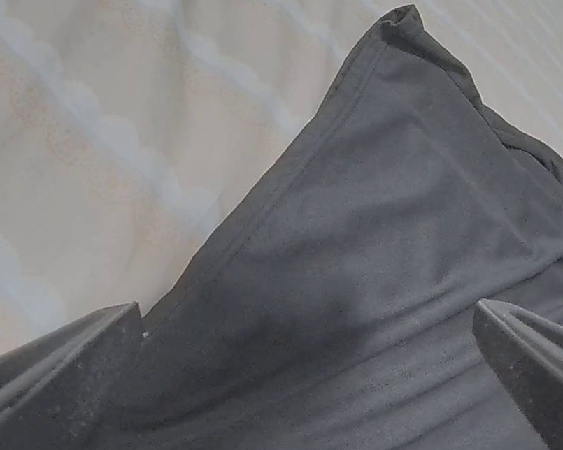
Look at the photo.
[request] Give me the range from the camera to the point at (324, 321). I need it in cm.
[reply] 17.9 cm.
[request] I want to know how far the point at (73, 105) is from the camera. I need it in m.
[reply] 0.157 m.
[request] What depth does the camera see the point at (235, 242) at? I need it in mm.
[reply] 171 mm.
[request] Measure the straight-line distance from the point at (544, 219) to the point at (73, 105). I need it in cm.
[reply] 34.4 cm.
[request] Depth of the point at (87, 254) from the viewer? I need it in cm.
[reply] 14.9 cm.
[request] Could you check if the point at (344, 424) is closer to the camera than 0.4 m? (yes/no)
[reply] Yes.
